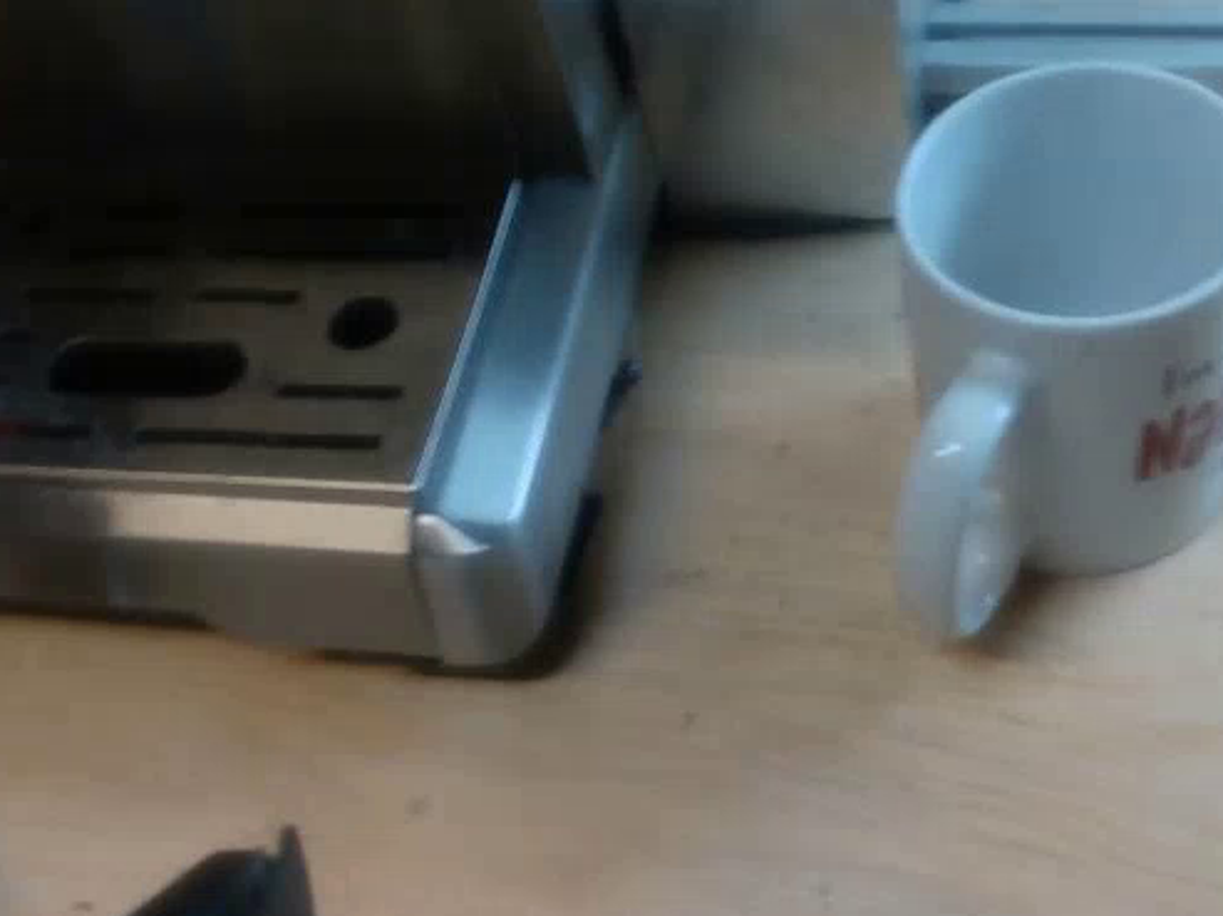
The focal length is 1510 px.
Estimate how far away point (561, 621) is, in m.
0.40
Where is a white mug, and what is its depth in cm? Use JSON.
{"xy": [1090, 323], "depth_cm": 30.8}
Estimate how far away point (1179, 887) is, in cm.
34.2
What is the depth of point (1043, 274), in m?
0.39
